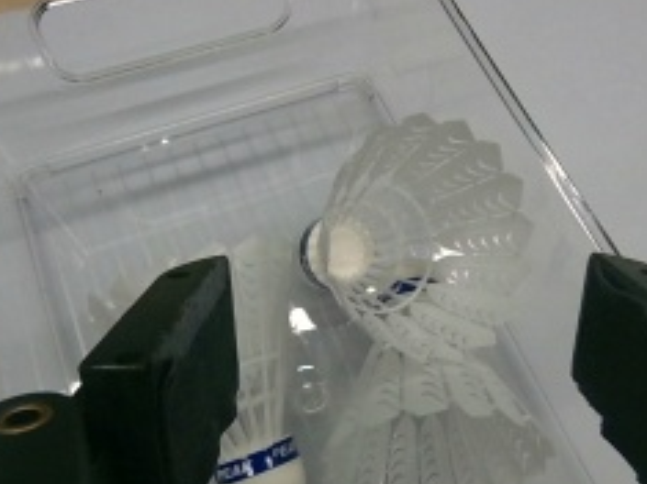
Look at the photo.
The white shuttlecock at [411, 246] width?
about 6.1 cm
